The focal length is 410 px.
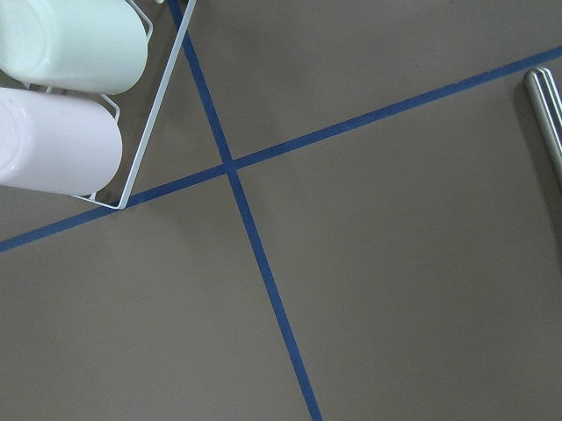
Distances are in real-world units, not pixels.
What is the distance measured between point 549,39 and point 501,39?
0.047 m

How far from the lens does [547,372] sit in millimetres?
387

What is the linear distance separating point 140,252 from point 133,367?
11.1cm

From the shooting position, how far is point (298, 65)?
0.398 meters

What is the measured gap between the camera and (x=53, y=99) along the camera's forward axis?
0.864 ft

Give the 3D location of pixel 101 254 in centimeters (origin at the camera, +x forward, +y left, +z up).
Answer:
(39.6, 17.5, -4.1)

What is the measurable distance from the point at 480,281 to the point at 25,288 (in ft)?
1.442

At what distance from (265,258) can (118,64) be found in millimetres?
208

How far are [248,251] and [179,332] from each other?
103 mm

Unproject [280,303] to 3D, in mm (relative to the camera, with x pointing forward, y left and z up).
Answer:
(393, 1, -88)

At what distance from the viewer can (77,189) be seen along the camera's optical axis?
0.291 metres

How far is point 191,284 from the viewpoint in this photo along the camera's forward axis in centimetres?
39.4

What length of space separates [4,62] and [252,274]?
25.4 cm

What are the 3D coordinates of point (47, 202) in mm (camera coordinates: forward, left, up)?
(398, 228, 11)

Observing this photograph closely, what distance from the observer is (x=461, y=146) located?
39.4 centimetres

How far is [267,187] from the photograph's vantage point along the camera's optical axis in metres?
0.396

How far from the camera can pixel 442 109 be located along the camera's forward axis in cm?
39.5

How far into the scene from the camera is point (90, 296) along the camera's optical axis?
395mm
